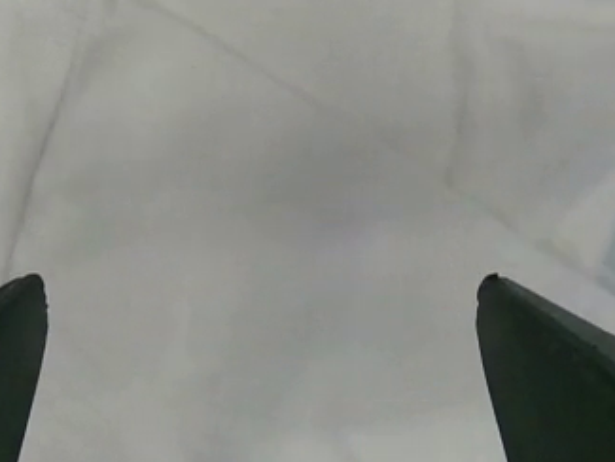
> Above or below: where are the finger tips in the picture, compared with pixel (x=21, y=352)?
In the picture, the finger tips are above pixel (x=21, y=352).
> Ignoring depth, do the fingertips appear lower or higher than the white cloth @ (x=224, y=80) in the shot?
The fingertips are lower in the shot.
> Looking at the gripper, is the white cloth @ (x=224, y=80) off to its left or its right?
Should be left.
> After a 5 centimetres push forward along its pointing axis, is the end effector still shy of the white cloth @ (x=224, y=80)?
yes
